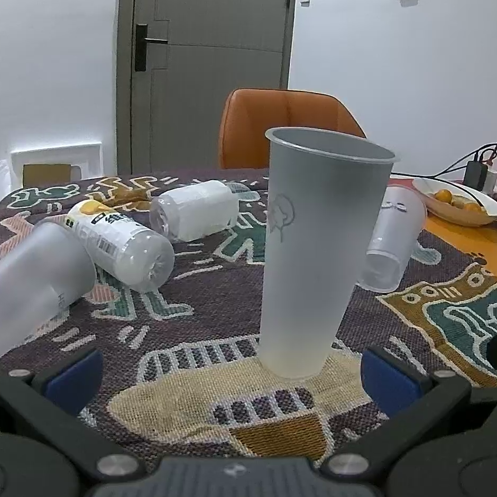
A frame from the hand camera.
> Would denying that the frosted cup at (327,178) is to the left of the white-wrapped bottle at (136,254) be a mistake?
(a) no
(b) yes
a
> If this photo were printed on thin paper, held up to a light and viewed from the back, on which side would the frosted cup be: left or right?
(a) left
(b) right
a
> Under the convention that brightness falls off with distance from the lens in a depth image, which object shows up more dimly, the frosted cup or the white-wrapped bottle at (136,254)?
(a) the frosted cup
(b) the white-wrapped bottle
b
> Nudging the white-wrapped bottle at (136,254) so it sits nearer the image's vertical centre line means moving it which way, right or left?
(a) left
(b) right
b
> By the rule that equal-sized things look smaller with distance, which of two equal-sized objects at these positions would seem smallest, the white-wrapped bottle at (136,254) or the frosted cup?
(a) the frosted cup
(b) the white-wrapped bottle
b
